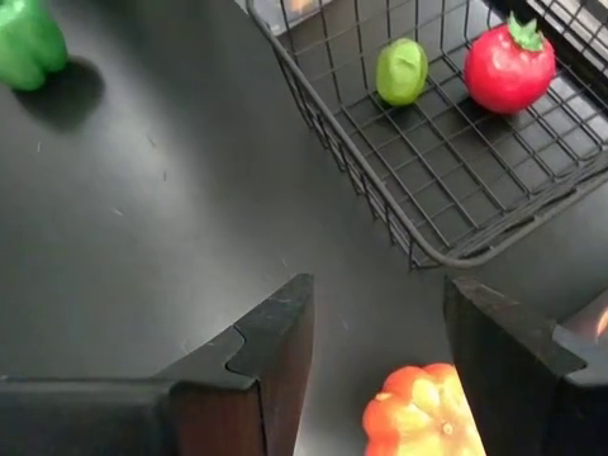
Q1. The orange pumpkin near (418, 418) — left of the gripper or not? Return a boolean.
A1. False

Q2. For the tool to point directly at the yellow lemon-shaped fruit near (400, 61), does it move up or down in the camera picture?
A2. Up

Q3. From the wrist cam's point of view, where is the red tomato near (511, 70) relative to the gripper's aim, horizontally and vertically in inches?
A3. Right 4 inches, up 2 inches

Q4. what depth is the red tomato near (511, 70) at
Use inches.
A4. 12 inches

Q5. How much do I need to move up or down, in my own frame, to center the gripper on the orange pumpkin near (418, 418) in inches?
A5. Down 5 inches

Q6. How much farther forward along the approach axis is the yellow lemon-shaped fruit near (400, 61) than the fingertips in inches?
A6. 10 inches

Q7. The yellow lemon-shaped fruit near (400, 61), left of the hand or right of it?
A7. Right

